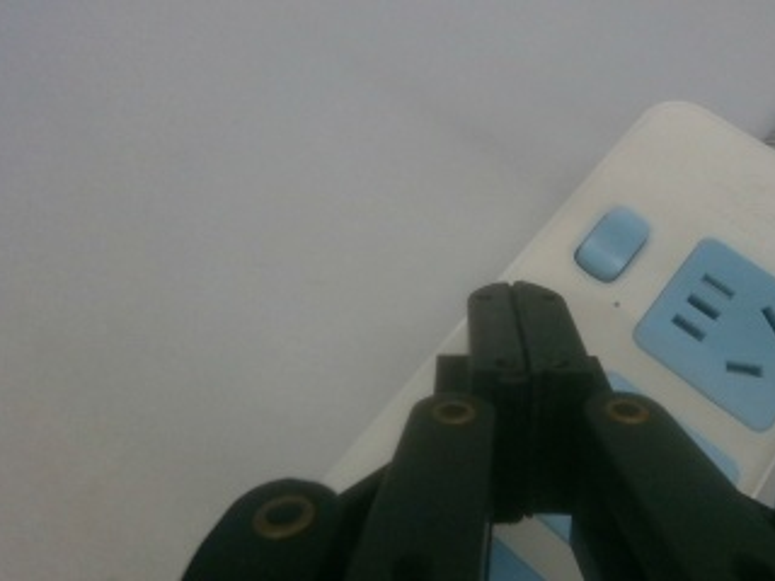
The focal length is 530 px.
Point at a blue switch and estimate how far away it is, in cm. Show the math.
Location: (616, 238)
Edges: (594, 230), (631, 257)
Apparent size = √((631 − 594)² + (257 − 230)²) = 46 px
Physical size ≈ 1.1 cm
Distance = focal length × physical size / apparent size = 530 × 1.1 / 46 = 12.7 cm
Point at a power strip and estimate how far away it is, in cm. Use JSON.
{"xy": [713, 257], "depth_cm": 12.4}
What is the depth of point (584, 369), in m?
0.076
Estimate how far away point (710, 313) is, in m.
0.119
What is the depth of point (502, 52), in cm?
18.6
